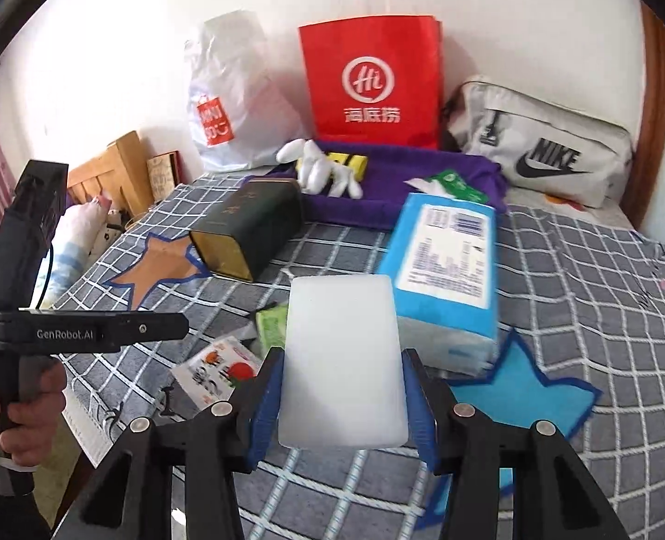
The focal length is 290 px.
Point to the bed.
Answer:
[592,291]

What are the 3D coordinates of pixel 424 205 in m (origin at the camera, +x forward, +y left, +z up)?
(0.257, -0.087, 0.062)

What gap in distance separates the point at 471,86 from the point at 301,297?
18.03 inches

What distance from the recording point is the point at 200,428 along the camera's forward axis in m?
0.063

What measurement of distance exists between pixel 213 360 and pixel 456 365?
0.187 metres

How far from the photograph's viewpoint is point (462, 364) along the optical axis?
0.181 meters

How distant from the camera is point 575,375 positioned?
0.152 metres

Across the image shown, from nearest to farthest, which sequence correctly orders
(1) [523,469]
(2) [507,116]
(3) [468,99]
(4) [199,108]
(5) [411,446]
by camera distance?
1. (1) [523,469]
2. (5) [411,446]
3. (2) [507,116]
4. (3) [468,99]
5. (4) [199,108]

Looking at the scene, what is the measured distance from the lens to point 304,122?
51.0 centimetres

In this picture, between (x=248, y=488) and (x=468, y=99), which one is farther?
(x=468, y=99)

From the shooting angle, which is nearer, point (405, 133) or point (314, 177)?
point (314, 177)

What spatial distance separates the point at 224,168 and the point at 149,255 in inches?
10.57

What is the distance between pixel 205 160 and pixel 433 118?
1.570 ft

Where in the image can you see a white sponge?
(344,361)

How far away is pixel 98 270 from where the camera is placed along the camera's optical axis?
35.1 centimetres

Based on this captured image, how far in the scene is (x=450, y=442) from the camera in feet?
0.203

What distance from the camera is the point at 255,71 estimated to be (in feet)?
1.298

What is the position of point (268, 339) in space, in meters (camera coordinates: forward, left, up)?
(0.207, 0.049, -0.052)

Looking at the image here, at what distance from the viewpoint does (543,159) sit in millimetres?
337
